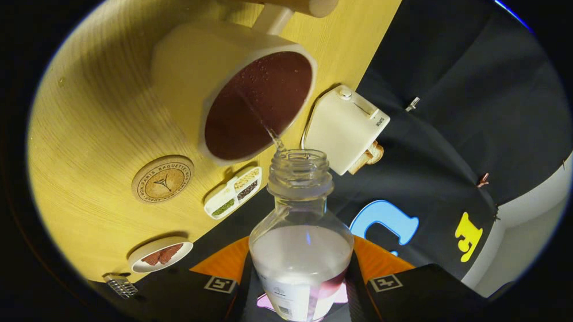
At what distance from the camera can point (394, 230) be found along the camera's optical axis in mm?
632

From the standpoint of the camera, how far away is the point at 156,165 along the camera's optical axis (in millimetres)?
164

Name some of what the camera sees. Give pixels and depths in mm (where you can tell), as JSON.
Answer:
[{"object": "cream cup", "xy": [230, 90]}, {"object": "clear plastic bottle", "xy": [300, 239]}, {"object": "round wooden coaster", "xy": [162, 178], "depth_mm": 183}, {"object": "cream box-shaped appliance", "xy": [346, 127], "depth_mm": 369}, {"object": "small dish", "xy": [160, 255]}, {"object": "small divided tray", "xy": [233, 192], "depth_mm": 345}]

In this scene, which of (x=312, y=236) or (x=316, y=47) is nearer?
(x=312, y=236)

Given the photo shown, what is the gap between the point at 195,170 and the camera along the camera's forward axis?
241 millimetres

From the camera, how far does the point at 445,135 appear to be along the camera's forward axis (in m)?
0.819

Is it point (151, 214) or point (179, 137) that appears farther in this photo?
point (151, 214)

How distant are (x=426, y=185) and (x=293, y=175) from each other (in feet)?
3.053

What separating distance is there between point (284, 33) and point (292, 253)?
225 millimetres

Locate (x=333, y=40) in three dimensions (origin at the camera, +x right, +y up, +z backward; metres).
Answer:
(0.070, 0.222, -0.236)

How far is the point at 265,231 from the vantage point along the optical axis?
100 mm

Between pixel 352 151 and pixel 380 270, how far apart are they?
35.2cm

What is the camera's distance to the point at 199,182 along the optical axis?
270 millimetres

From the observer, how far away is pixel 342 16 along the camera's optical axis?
0.612 ft

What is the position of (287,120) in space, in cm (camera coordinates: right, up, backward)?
(0.0, 3.1, -12.1)

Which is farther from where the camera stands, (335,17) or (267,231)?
(335,17)

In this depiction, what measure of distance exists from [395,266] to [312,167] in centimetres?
7.8

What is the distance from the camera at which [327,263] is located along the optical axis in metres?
0.081
